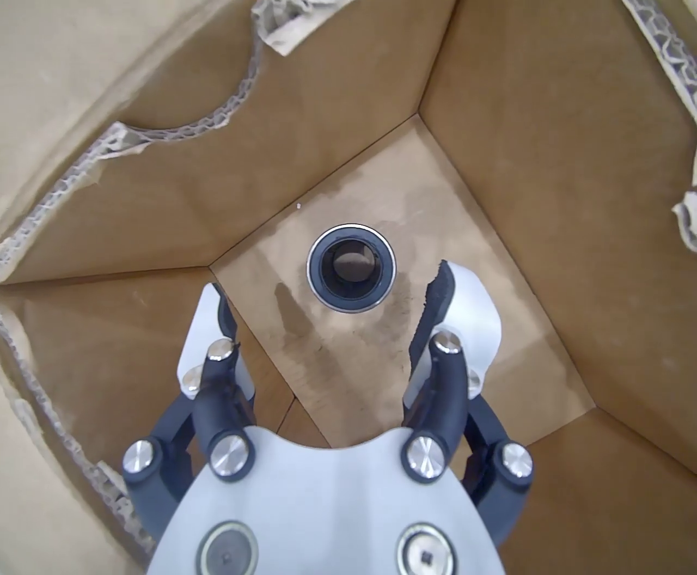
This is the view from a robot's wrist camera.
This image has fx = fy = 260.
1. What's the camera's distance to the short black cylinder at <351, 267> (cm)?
15.6
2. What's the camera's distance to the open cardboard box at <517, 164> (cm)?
13.2
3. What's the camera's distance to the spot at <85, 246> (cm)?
10.4
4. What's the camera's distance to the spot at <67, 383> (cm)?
9.4
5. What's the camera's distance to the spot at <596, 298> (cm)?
13.2
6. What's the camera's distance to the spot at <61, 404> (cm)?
8.9
